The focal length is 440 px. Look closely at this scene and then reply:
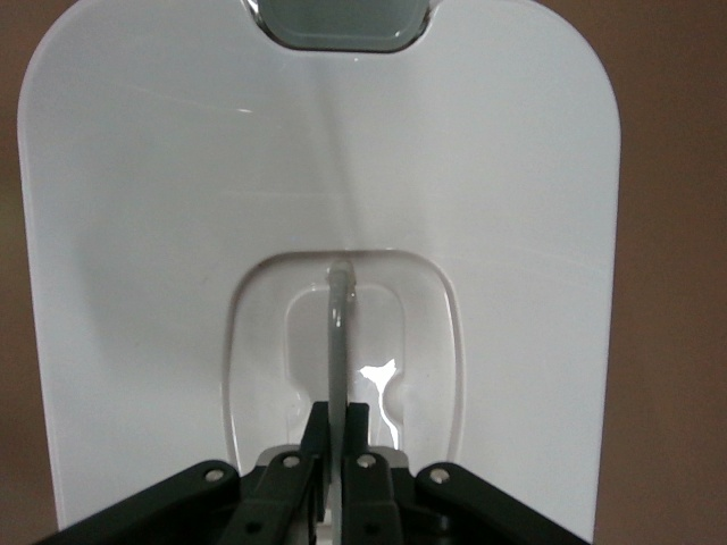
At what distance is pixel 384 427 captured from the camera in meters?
0.183

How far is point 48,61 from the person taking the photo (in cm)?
15.4

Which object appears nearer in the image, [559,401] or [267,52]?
[267,52]

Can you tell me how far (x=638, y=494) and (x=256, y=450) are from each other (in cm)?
36.8

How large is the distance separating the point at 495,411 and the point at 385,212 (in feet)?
0.307

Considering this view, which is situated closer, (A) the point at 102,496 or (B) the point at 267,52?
(B) the point at 267,52

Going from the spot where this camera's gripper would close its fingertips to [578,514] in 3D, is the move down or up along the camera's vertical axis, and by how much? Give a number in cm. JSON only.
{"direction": "down", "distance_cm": 3.9}

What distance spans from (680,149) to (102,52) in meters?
0.405

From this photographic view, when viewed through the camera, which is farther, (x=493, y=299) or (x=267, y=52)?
(x=493, y=299)

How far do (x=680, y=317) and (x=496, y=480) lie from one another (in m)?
0.285

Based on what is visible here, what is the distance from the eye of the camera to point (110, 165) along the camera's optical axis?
0.161 m

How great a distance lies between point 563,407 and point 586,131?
0.365 ft

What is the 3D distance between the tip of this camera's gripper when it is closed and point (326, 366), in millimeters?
30

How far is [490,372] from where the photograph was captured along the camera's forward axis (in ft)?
0.593

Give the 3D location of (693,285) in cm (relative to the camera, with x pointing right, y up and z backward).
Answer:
(27.4, -0.7, -36.6)

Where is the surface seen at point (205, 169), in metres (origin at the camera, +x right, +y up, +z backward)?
(-0.061, 0.041, -0.166)

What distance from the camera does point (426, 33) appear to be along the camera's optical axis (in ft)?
0.526

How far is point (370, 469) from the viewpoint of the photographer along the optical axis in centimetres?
11.4

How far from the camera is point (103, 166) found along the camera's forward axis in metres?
0.160

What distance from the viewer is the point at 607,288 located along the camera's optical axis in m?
0.178

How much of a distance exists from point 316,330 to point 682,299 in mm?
344

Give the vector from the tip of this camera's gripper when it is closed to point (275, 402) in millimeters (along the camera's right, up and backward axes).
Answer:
(-27, 11, -15)

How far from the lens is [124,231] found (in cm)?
16.5

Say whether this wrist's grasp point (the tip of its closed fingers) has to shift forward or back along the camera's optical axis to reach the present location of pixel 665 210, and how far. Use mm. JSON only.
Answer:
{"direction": "forward", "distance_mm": 197}

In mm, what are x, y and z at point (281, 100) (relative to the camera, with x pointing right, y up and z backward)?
(-31, 65, -160)
